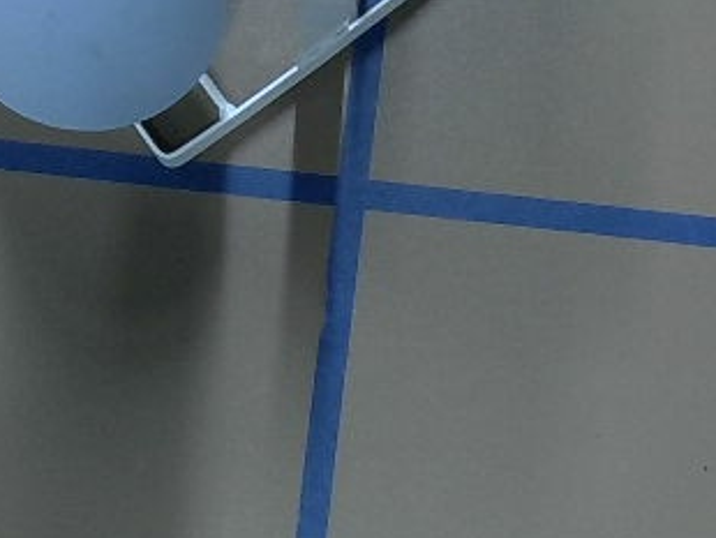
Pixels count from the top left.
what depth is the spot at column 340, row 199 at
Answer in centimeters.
36cm
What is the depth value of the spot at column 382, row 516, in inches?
14in
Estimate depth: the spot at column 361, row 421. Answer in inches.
14in
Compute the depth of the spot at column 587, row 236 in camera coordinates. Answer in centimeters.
37cm
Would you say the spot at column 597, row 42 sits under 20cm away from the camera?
No
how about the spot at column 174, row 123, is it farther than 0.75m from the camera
No
